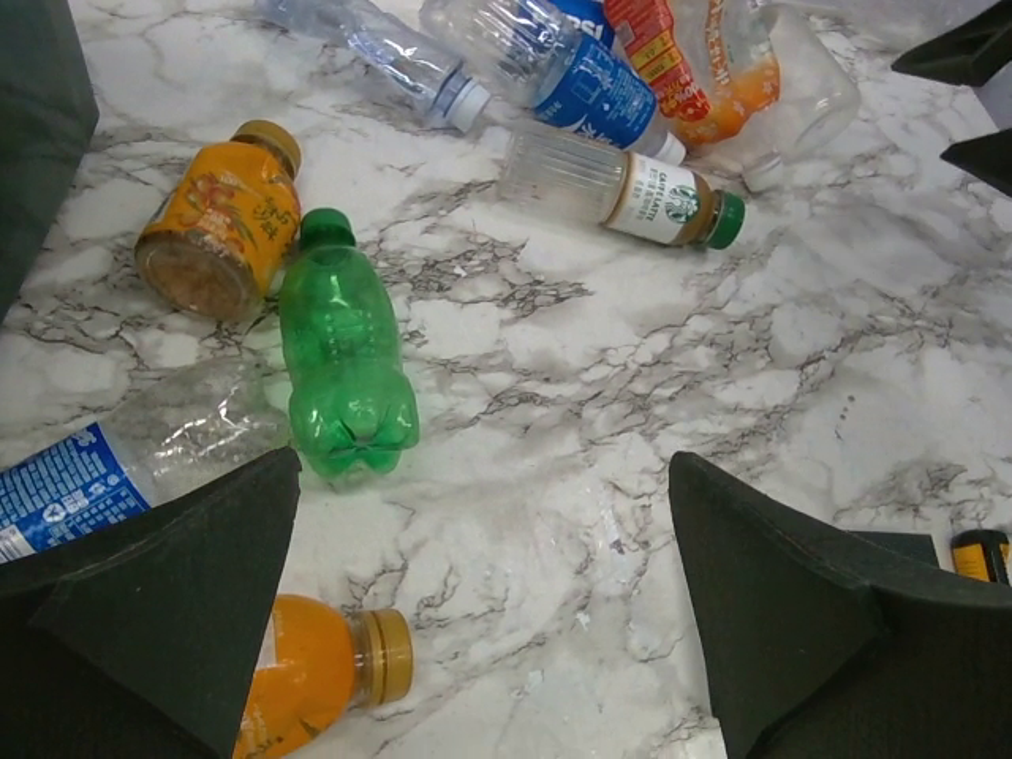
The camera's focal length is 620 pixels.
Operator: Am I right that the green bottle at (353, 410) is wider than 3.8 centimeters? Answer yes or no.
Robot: Yes.
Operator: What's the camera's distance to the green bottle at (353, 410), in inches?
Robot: That's 11 inches.
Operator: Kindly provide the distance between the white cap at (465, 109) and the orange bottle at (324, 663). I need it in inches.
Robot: They're about 14 inches apart.
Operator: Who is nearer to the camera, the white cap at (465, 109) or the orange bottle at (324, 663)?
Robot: It's the orange bottle.
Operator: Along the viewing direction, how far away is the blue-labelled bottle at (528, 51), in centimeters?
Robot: Roughly 44 centimeters from the viewpoint.
